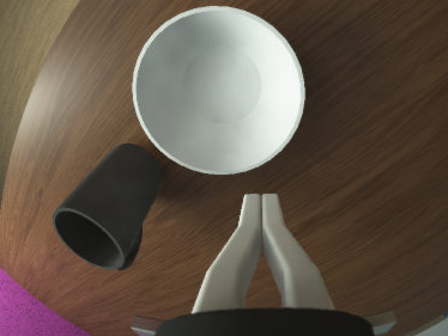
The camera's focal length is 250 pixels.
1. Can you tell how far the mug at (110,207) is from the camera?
Estimated at 17.3 cm.
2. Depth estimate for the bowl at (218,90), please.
Estimated at 19.7 cm.
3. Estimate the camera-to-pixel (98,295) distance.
The depth is 46.1 cm.
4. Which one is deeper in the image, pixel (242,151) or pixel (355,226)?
I'd go with pixel (355,226).
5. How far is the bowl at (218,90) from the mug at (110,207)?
It's about 12.4 cm.
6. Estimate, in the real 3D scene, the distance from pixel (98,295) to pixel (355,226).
Just about 51.9 cm.
